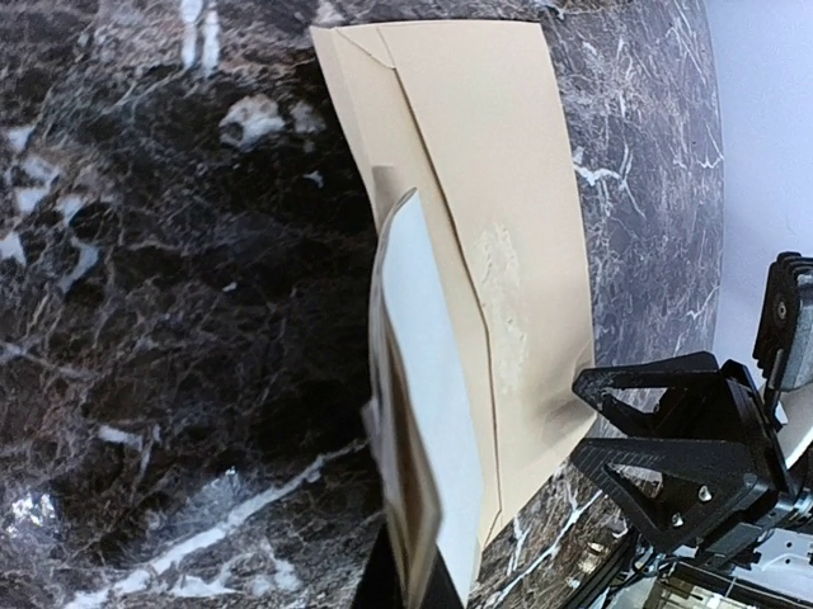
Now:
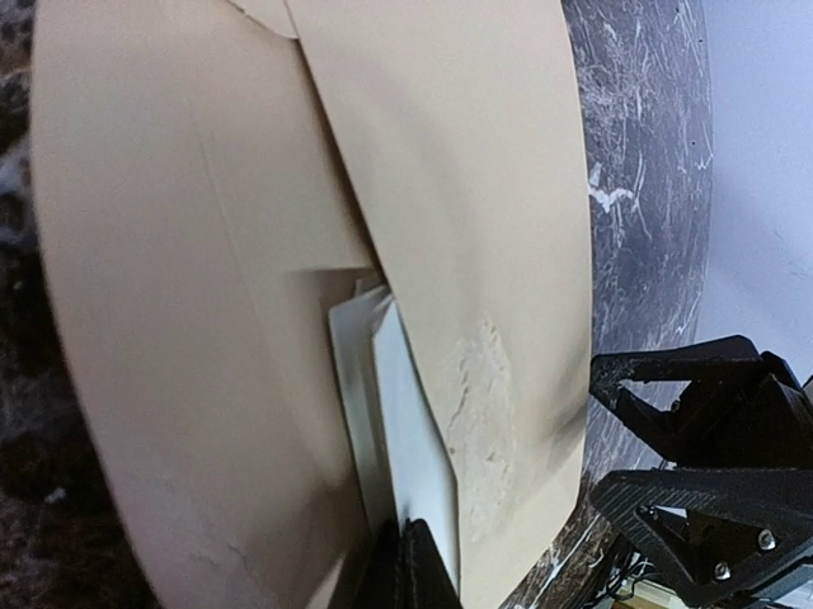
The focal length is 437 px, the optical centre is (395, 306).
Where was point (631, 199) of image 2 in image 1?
[618, 180]
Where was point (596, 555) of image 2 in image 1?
[619, 523]
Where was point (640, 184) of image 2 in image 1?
[628, 169]
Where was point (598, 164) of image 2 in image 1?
[580, 148]
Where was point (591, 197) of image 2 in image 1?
[576, 172]
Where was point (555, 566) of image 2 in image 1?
[574, 509]
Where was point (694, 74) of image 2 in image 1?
[693, 81]
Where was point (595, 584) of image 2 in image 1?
[620, 562]
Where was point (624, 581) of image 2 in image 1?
[651, 565]
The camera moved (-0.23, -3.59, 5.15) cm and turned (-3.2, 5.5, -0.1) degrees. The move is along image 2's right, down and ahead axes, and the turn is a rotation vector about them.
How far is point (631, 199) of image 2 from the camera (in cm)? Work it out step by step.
In image 1: (618, 180)
Lens distortion: too large to triangulate
Estimated depth ~ 17.6 cm
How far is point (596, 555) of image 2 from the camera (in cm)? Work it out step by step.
In image 1: (619, 523)
Lens distortion: too large to triangulate
Estimated depth ~ 31.5 cm
